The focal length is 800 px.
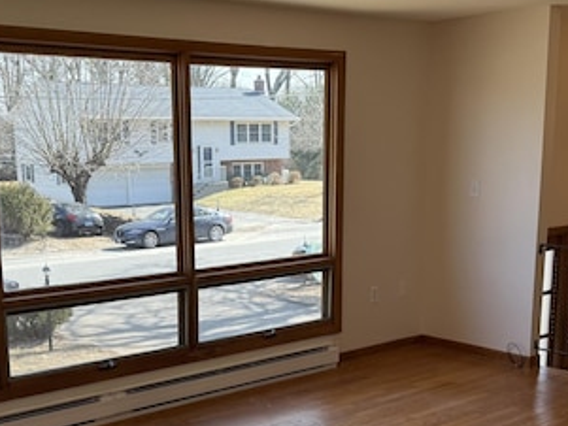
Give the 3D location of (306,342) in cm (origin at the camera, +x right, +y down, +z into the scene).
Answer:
(16, 92, 561)

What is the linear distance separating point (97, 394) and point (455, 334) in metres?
2.93

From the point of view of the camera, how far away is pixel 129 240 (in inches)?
187

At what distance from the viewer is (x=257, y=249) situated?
5.38 m

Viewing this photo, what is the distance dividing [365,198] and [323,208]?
362mm

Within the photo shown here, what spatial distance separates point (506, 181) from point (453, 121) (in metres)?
0.65

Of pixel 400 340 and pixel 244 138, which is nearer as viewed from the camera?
pixel 244 138

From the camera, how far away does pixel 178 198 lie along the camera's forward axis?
4924 millimetres

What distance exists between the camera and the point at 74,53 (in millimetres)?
4448

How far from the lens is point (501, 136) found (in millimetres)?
5804

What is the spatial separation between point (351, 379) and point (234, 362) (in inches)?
33.8

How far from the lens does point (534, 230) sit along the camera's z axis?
220 inches

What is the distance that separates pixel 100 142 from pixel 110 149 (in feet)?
0.24

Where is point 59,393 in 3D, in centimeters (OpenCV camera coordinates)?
(-127, 102, 441)

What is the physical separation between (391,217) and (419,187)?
375 millimetres

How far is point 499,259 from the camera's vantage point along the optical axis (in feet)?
19.2

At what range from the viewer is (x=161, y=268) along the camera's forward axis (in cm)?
488

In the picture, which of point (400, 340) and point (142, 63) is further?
point (400, 340)

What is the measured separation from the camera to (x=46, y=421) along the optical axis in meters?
4.31

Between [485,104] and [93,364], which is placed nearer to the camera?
[93,364]

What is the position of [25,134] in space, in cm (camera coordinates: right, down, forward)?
(-138, -41, 428)
